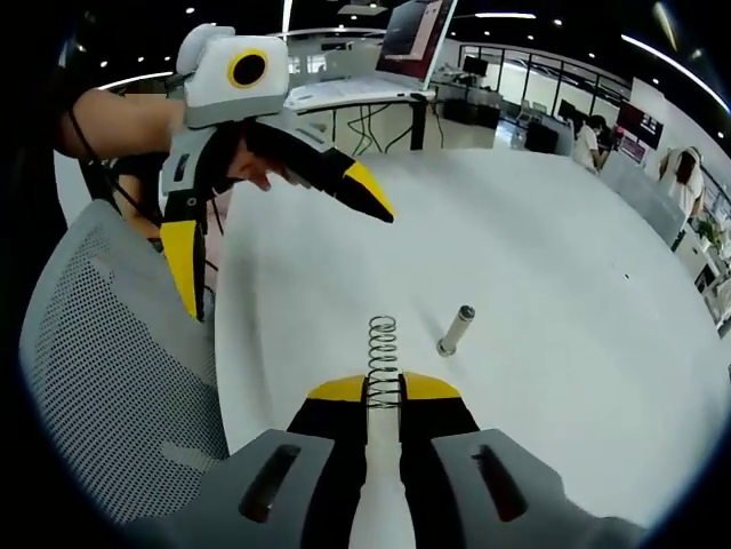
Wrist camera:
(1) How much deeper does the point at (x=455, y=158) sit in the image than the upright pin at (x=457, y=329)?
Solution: About 13.0 in
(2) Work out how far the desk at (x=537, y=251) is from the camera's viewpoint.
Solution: About 11.3 in
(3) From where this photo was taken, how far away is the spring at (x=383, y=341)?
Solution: About 7.9 in
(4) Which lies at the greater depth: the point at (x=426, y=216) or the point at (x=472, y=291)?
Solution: The point at (x=426, y=216)
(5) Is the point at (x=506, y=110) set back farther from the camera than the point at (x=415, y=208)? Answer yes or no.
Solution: Yes
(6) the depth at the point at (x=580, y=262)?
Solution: About 10.8 in
